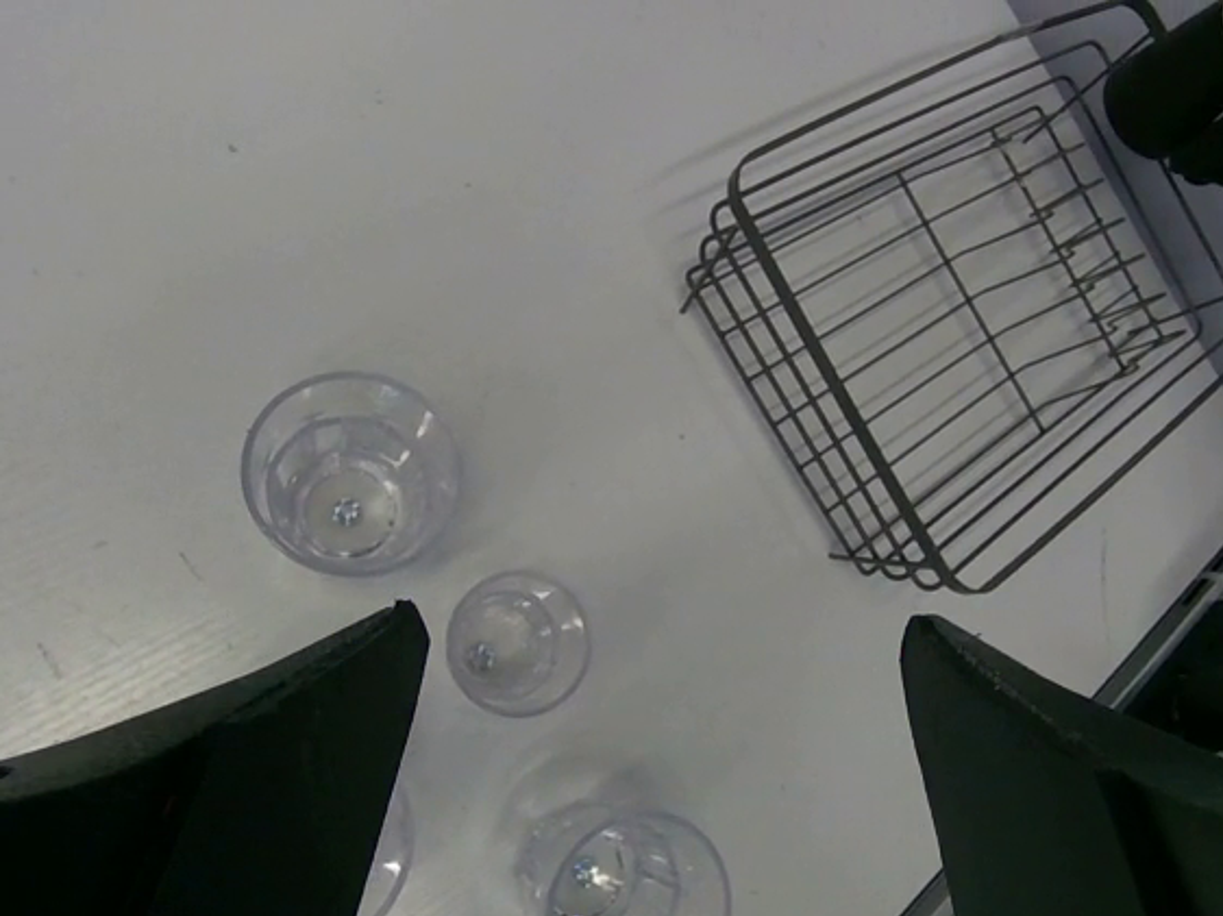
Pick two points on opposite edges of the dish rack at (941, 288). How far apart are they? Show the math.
Real size ~ 33.9 cm
Opposite edges: (883, 89), (1102, 492)
Apparent size = sqrt((1102 - 883)**2 + (492 - 89)**2) = 459 px
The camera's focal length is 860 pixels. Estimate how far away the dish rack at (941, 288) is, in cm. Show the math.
Distance from the camera = focal length * real size / apparent size = 860 * 33.9 / 459 = 63.5 cm
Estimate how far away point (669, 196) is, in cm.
52.2
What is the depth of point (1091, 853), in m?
0.08
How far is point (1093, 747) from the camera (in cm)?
8.7
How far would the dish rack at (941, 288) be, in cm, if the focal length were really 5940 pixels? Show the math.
Distance from the camera = focal length * real size / apparent size = 5940 * 33.9 / 459 = 438.7 cm
